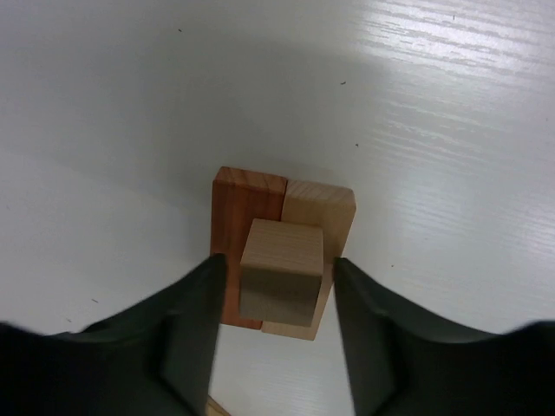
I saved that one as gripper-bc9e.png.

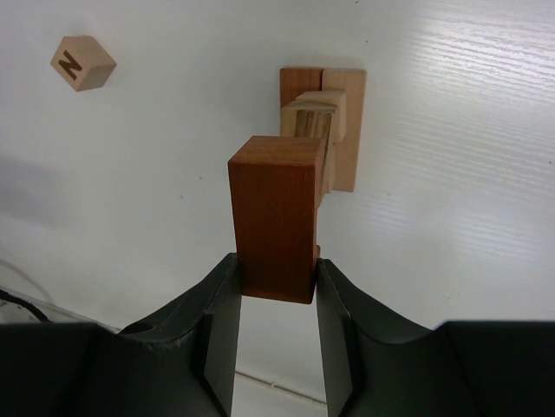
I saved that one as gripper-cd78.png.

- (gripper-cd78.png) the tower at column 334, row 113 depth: 7.9 inches
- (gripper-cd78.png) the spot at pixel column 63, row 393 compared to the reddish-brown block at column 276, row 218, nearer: the spot at pixel column 63, row 393
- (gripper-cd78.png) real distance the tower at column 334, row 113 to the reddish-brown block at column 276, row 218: 4.2 inches
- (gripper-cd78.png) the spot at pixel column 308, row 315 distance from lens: 14.1 inches
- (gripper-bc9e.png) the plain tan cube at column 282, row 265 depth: 4.8 inches
